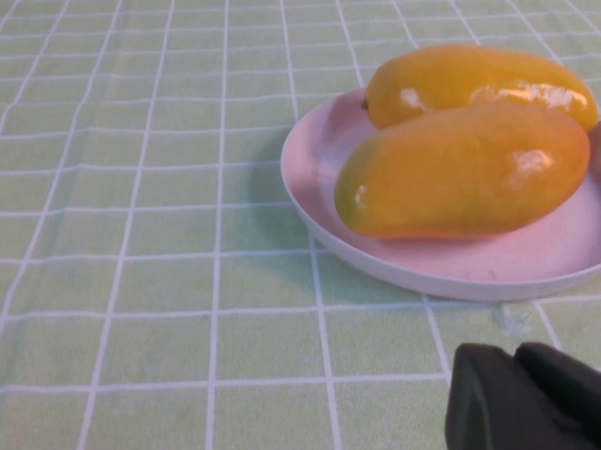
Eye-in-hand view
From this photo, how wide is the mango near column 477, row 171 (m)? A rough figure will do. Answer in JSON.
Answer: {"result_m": 0.06}
